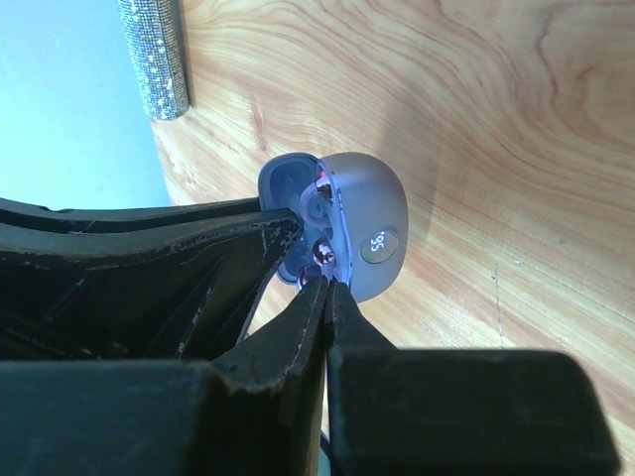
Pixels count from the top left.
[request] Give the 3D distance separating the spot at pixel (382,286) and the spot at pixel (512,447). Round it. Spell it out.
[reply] fourteen centimetres
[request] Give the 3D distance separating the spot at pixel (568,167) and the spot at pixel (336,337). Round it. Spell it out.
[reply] nine centimetres
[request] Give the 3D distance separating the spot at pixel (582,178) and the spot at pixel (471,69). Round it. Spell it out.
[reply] five centimetres
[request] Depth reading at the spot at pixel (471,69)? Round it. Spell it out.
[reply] fourteen centimetres
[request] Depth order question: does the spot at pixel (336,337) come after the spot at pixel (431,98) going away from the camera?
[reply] nope
